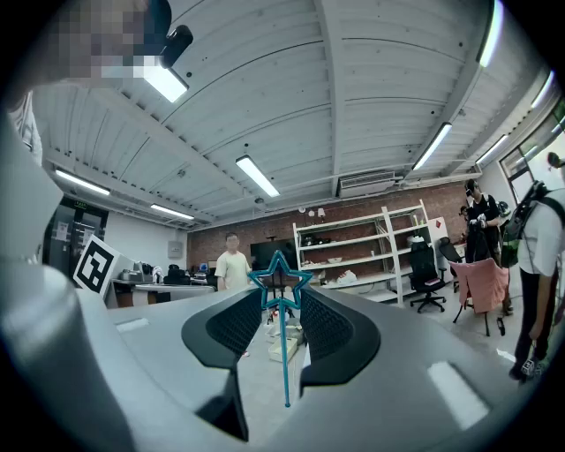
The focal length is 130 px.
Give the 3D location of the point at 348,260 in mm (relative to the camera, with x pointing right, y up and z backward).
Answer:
(1418, -836, -2608)

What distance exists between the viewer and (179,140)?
1314 mm

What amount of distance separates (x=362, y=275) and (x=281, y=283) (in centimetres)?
187.2

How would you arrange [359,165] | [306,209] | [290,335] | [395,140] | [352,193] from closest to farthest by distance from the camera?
[290,335] < [395,140] < [359,165] < [352,193] < [306,209]

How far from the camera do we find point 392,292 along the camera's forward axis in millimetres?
2072

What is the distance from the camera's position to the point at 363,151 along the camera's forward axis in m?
1.971

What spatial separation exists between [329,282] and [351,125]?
2.783 metres

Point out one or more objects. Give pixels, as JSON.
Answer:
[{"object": "teal star stick", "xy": [284, 352]}]

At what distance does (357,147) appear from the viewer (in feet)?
6.203

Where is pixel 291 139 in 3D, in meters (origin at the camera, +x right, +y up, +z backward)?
(0.142, 1.172, -1.727)

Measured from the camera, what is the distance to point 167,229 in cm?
413.8

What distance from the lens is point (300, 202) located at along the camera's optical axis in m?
3.586

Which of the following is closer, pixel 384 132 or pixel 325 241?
pixel 384 132

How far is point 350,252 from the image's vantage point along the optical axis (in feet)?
9.494

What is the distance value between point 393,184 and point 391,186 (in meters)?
0.072

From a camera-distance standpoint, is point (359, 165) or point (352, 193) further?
point (352, 193)

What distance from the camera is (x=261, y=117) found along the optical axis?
1.337 meters

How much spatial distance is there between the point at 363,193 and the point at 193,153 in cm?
354.8
